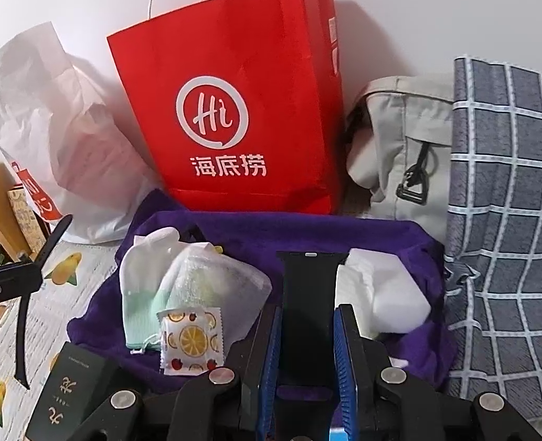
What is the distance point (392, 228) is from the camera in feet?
1.041

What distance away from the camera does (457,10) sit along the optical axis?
272 millimetres

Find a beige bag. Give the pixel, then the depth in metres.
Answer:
(405, 147), 0.299 metres

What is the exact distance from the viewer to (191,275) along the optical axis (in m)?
0.305

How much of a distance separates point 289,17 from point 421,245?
23.8cm

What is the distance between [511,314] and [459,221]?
0.351 ft

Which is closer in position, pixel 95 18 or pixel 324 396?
pixel 324 396

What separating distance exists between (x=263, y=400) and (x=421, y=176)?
0.928 feet

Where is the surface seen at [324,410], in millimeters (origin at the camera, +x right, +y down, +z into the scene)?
(17, 65, 96)

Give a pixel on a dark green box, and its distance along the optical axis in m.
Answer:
(65, 399), 0.204 m

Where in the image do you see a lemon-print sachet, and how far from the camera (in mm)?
[191, 339], 271 mm

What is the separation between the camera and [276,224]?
1.196 ft

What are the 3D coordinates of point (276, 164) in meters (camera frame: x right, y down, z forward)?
(0.005, -0.059, 0.341)

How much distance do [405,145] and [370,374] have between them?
27.4 centimetres

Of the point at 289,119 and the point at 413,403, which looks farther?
the point at 289,119

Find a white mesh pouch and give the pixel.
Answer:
(211, 283)

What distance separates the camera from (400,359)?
20.9 cm

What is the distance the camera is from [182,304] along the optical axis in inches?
11.50

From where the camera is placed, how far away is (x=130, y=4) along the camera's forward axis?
0.363 m

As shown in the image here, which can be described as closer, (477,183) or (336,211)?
(477,183)

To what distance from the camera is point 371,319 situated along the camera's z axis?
0.700 feet
